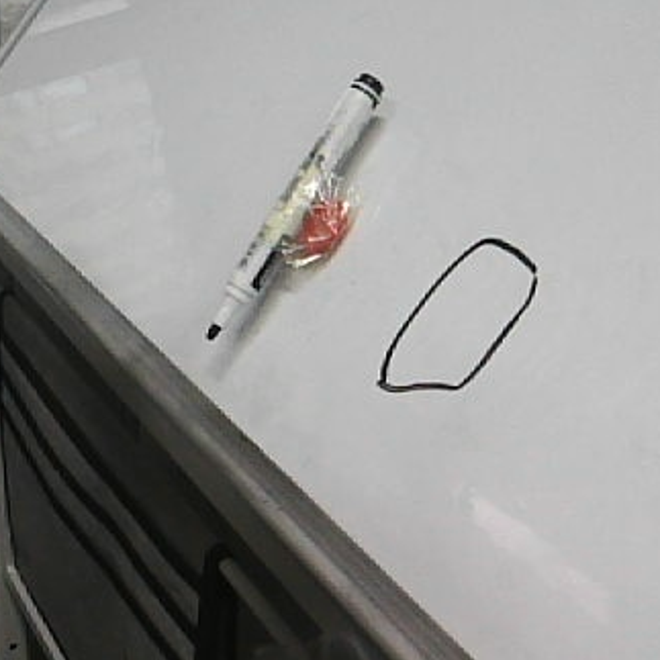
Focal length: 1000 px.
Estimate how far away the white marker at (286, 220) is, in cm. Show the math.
Physical span: about 13.4 cm
Edges: (216, 336), (374, 78)
Span in the image = sqrt((374 - 216)^2 + (336 - 78)^2) = 303 px
Depth = focal length * physical span / span in the image = 1000 * 13.4 / 303 = 44.2 cm
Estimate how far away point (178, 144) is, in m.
0.571
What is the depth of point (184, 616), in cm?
61.5
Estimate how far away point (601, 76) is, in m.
0.388
